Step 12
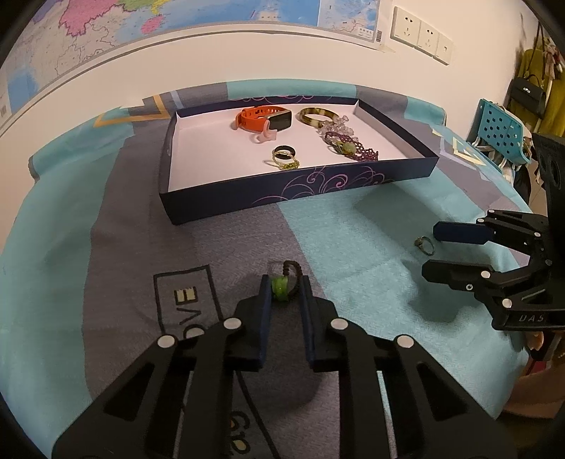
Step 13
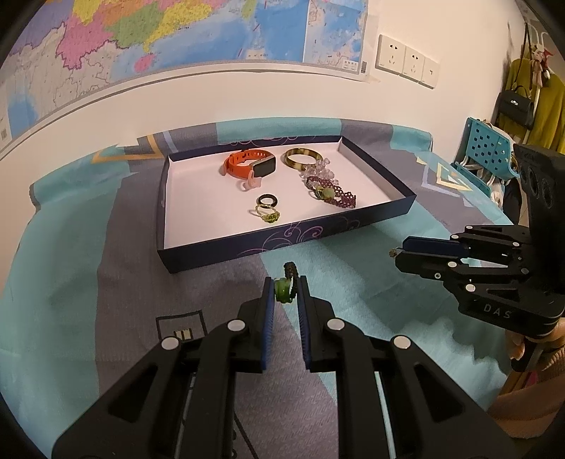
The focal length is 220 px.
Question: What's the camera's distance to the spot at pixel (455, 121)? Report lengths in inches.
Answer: about 21.6 inches

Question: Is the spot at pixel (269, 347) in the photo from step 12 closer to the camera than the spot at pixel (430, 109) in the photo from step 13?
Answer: yes

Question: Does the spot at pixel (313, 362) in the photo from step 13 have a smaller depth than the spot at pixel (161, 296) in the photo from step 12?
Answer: yes

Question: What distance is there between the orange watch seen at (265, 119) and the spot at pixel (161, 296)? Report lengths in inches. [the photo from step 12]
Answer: about 8.4 inches

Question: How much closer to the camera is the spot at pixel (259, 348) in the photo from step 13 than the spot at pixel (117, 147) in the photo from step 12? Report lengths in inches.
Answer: 6.4 inches

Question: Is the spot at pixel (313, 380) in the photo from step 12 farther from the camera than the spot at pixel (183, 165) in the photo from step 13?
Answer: no

